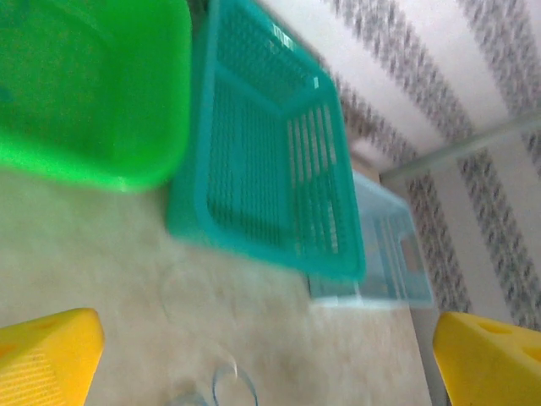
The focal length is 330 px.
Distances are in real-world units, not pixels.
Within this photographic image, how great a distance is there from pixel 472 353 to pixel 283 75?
51.0 cm

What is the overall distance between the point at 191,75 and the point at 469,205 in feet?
2.345

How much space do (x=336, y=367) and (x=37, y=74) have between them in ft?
1.650

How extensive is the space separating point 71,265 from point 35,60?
0.626 feet

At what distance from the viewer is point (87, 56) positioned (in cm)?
34.2

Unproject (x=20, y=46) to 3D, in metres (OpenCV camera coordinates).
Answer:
(-0.219, -0.143, 0.295)

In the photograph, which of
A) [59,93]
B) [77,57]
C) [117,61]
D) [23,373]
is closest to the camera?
[23,373]

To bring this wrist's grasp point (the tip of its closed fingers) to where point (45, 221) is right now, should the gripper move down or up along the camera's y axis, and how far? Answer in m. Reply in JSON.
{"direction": "up", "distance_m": 0.022}

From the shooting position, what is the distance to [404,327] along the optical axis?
68.6 cm

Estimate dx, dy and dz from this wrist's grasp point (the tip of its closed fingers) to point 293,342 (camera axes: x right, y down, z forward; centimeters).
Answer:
(3.7, 14.5, 34.0)

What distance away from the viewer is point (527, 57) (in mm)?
578

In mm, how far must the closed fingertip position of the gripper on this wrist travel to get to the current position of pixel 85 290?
238

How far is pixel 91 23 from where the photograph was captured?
0.352 metres

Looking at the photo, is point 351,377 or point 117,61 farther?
point 351,377

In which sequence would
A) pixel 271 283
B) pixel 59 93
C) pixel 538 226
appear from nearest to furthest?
pixel 59 93 → pixel 271 283 → pixel 538 226

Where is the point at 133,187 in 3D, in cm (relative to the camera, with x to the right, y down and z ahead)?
(-9.3, -1.3, 23.3)

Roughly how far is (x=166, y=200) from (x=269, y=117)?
0.272 m

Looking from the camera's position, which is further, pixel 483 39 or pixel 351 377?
pixel 483 39

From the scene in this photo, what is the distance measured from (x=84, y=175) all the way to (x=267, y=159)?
1.101 feet

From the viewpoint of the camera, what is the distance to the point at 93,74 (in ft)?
1.114

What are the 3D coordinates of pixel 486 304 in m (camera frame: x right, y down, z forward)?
(0.475, 0.210, 0.705)

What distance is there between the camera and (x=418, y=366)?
67.2 cm

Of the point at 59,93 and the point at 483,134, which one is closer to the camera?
the point at 59,93

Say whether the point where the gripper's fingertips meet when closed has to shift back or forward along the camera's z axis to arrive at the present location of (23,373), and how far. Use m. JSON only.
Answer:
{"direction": "back", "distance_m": 0.028}

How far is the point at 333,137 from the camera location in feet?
1.668

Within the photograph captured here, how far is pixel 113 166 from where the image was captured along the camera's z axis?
224 millimetres

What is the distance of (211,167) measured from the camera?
423mm
